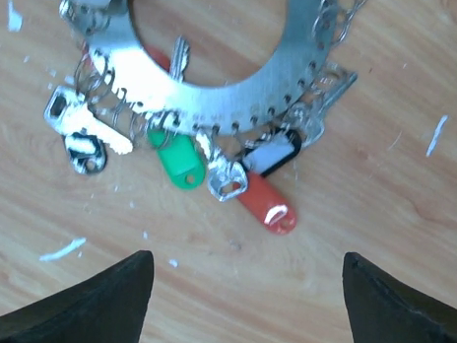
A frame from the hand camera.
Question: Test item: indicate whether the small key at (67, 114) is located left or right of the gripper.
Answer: left

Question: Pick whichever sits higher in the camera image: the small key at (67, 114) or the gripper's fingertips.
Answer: the small key at (67, 114)

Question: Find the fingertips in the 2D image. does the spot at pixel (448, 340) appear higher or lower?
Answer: lower

